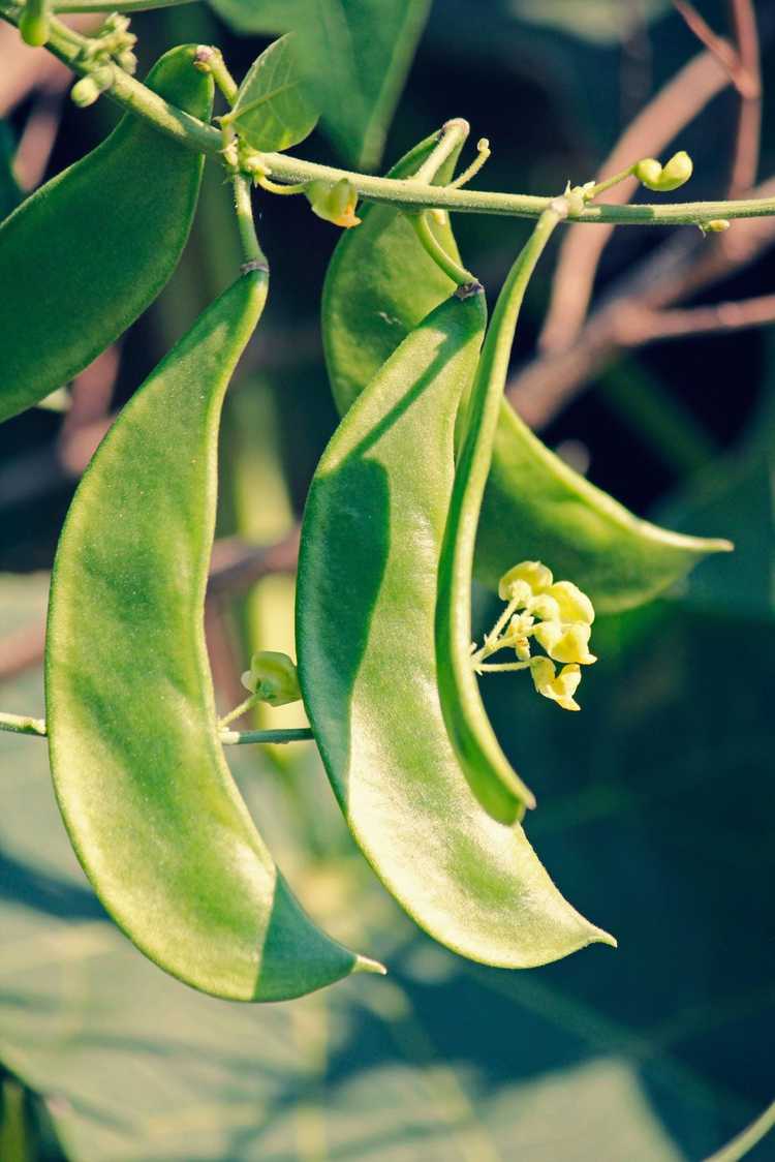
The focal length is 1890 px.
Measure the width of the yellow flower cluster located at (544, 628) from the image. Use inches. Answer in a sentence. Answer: The real-world width of the yellow flower cluster located at (544, 628) is close to 0.6 inches.
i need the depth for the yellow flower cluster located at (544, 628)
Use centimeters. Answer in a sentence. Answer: In this image, the depth of the yellow flower cluster located at (544, 628) is roughly 22.9 centimeters.
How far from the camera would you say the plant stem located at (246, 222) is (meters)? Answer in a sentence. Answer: The estimated depth of the plant stem located at (246, 222) from the camera is 0.218 meters.
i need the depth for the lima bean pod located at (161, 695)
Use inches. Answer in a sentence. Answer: Relative to the camera, the lima bean pod located at (161, 695) sits at a depth of 8.5 inches.
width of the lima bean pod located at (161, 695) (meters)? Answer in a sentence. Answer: In reality, the lima bean pod located at (161, 695) is 0.018 meters wide.
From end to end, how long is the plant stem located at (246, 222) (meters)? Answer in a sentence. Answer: At its longest, the plant stem located at (246, 222) measures roughly 0.011 meters.
